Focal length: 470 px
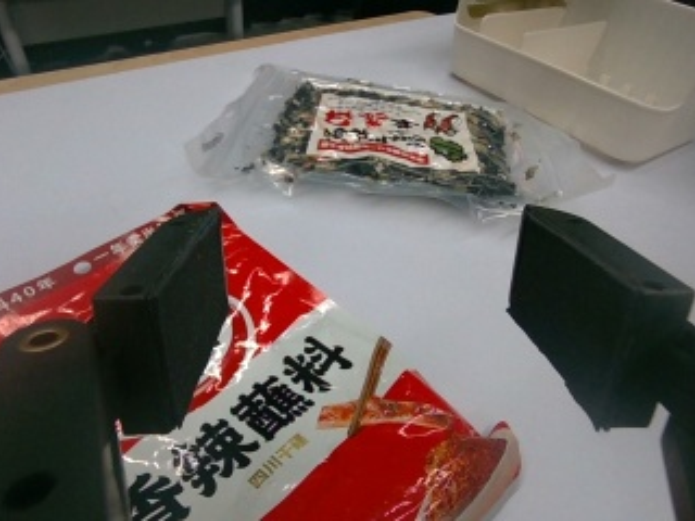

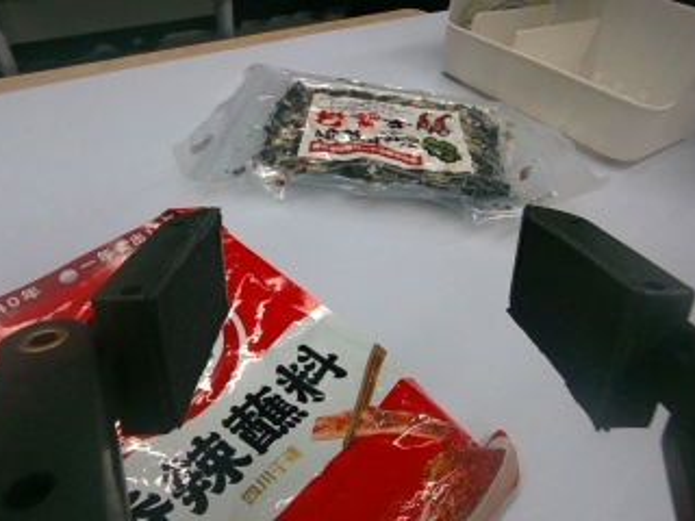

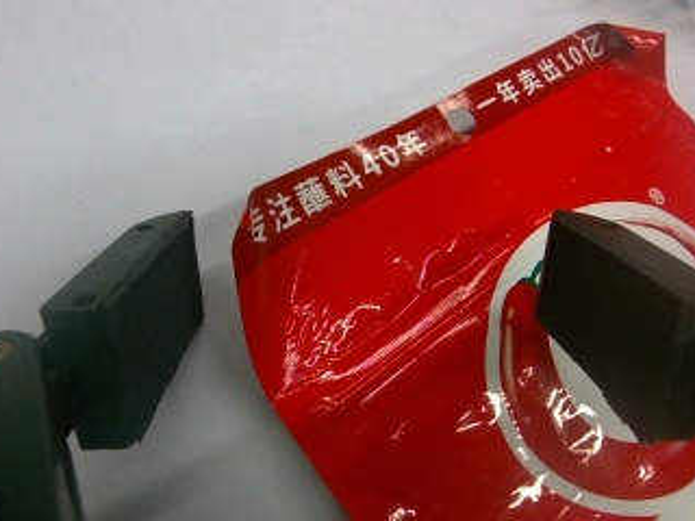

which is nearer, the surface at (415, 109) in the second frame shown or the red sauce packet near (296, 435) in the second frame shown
The red sauce packet near (296, 435) in the second frame shown is the nearer one.
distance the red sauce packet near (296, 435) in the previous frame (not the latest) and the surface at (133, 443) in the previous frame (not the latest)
That's roughly 6.1 centimeters.
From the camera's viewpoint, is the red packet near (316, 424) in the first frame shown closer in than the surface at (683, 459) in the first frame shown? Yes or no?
no
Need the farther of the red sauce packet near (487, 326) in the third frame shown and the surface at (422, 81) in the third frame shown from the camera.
It's the surface at (422, 81) in the third frame shown.
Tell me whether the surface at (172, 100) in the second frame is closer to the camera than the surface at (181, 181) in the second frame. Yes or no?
no
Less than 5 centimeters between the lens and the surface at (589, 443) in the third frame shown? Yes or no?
no
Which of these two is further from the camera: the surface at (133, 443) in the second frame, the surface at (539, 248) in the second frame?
That's the surface at (133, 443) in the second frame.
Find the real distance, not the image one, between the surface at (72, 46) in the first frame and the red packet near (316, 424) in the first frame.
Close to 184.7 centimeters.
